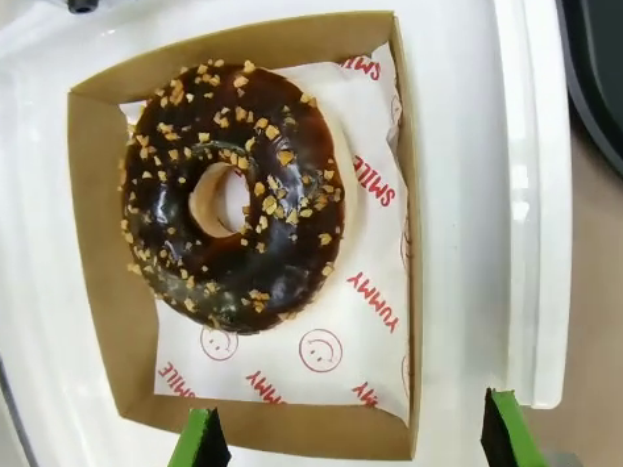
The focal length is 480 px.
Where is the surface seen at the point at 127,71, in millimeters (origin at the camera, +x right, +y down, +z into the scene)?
(-69, -61, 164)

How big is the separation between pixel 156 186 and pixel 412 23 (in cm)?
10.3

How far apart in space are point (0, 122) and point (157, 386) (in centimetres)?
17.9

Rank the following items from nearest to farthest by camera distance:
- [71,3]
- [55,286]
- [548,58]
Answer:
[548,58] → [71,3] → [55,286]

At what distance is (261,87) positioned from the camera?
0.469 feet

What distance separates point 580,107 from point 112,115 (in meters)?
0.176

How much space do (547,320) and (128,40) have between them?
0.660 ft

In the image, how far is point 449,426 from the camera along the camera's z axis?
17.2 centimetres

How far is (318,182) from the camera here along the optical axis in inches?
5.42

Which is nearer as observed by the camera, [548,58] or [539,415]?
[548,58]

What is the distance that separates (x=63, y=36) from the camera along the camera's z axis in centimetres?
19.3

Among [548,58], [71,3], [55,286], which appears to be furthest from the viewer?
[55,286]

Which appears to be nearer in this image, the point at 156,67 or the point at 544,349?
the point at 544,349

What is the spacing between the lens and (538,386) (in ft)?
0.447

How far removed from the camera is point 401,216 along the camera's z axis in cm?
16.2

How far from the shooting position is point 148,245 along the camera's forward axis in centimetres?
16.1

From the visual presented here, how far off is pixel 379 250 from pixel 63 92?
174 millimetres

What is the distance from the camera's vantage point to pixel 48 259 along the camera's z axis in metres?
0.234

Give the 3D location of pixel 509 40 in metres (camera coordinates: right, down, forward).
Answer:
(0.059, -0.059, 0.127)

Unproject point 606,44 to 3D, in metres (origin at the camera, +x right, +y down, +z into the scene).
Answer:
(0.099, -0.066, 0.131)

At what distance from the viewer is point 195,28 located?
7.05 inches

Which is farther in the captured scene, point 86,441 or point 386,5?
point 86,441

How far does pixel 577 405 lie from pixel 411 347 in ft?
0.246
